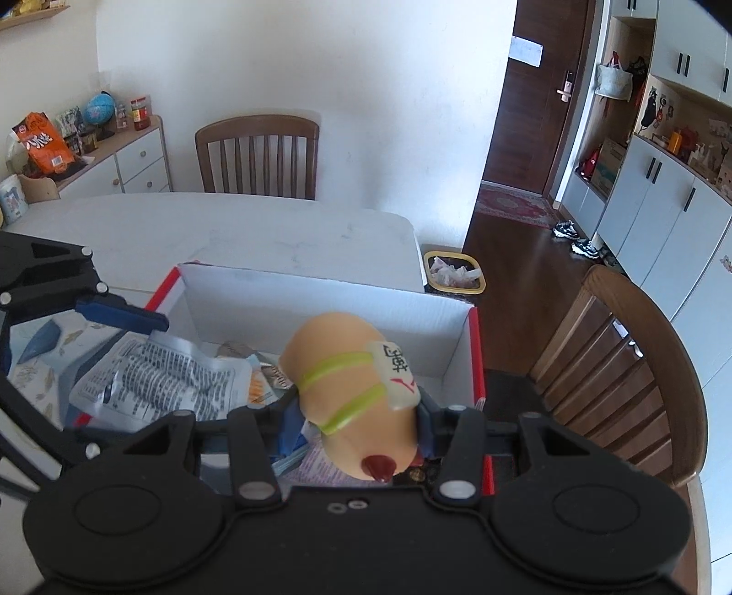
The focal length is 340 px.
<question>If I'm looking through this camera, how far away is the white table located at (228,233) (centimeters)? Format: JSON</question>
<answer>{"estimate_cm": 52.2}</answer>
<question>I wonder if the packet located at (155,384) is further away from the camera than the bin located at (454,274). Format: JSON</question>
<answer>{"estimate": false}</answer>
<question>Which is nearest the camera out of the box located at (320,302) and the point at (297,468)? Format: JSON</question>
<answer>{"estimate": "point at (297,468)"}</answer>
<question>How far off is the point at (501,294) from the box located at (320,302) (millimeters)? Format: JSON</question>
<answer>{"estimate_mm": 1592}</answer>
